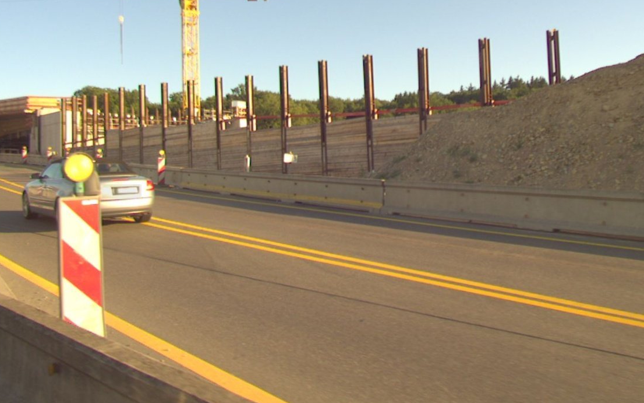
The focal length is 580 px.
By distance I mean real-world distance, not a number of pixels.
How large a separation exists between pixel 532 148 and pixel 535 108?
82.2 inches

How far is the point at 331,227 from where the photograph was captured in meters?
11.7

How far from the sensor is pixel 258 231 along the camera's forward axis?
36.6 ft

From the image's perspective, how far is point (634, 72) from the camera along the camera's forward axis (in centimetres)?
1678

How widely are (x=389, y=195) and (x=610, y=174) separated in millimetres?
5601

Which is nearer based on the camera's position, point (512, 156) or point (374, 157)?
point (512, 156)

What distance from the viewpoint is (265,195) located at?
1812 centimetres

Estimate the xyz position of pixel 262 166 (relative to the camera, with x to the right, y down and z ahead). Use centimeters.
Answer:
(-343, -198, 3385)

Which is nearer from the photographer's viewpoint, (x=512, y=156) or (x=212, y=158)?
(x=512, y=156)

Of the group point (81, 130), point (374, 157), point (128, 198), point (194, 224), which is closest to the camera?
point (128, 198)

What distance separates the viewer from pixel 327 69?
30.5m

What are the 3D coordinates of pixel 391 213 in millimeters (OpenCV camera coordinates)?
(1608, 270, 13430)

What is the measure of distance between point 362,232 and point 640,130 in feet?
29.3

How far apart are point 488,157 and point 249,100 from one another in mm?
20194

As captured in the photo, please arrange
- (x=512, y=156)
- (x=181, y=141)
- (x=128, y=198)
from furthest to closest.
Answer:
1. (x=181, y=141)
2. (x=512, y=156)
3. (x=128, y=198)

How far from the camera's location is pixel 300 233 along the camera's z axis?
1093 cm

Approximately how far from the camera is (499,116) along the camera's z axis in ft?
61.6

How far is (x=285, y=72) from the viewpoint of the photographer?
3251 cm

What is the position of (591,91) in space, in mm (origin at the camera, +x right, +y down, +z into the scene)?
(8356, -3265, 17306)

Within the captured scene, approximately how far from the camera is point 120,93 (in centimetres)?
4523

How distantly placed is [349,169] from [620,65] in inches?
565

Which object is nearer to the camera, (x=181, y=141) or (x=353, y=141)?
(x=353, y=141)

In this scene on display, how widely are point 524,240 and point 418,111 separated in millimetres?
17503
